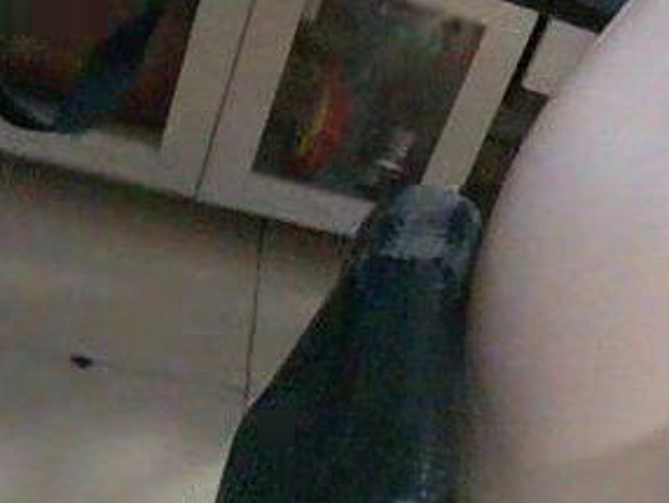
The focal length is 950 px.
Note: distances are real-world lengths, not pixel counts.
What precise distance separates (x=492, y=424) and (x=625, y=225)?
0.020 meters

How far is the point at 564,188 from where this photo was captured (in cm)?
6.1

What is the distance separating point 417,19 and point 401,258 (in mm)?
1139

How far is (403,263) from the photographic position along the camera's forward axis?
0.073m

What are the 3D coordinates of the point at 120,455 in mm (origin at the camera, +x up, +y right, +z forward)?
(-192, -202, 956)

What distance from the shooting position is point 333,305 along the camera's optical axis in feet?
0.238

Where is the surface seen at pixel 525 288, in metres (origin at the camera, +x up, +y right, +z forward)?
(-0.003, 0.013, 0.064)

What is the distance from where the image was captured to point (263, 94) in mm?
1218

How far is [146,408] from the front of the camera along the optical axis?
1006mm

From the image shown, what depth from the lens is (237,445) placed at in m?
0.067

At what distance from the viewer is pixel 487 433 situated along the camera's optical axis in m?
0.070

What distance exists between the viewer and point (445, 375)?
0.208ft

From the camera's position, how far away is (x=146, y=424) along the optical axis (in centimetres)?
99.1

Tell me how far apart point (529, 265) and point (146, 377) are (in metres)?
1.006

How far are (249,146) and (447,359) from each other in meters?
1.201

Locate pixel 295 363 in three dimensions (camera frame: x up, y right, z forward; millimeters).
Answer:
(-8, -3, 69)
